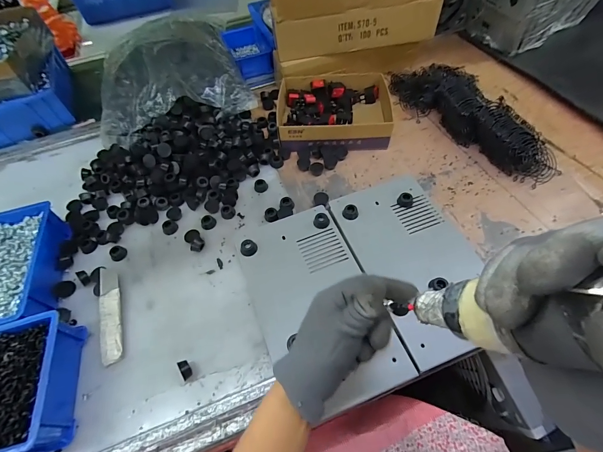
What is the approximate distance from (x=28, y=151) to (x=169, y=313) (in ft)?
1.76

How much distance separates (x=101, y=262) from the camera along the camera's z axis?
1.569ft

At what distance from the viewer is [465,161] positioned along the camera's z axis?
546mm

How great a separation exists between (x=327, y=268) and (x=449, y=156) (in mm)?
317

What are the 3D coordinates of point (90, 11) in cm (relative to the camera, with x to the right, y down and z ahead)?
(-62.8, -64.1, 91.8)

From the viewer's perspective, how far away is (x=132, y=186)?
539mm

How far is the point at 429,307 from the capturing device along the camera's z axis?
211 mm

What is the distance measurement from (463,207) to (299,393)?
0.40 m

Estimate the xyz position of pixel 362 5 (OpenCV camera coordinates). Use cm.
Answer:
(11.1, -40.2, 56.0)

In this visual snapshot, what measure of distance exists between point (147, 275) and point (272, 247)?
196 millimetres

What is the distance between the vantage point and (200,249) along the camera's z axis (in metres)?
0.48

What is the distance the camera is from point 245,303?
432mm

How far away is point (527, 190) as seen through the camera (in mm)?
503

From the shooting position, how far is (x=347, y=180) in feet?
1.78

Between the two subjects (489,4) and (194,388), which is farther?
(489,4)

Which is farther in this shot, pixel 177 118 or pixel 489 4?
pixel 489 4

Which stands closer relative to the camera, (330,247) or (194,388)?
(194,388)

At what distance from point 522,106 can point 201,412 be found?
75.8 centimetres

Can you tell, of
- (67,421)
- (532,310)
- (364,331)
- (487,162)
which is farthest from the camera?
(487,162)

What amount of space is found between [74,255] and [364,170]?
504 mm

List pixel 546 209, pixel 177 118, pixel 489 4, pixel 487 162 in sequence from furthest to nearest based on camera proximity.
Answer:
1. pixel 489 4
2. pixel 177 118
3. pixel 487 162
4. pixel 546 209

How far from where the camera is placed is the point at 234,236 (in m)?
0.49

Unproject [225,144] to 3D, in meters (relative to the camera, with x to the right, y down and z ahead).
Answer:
(-0.138, -0.148, 0.560)
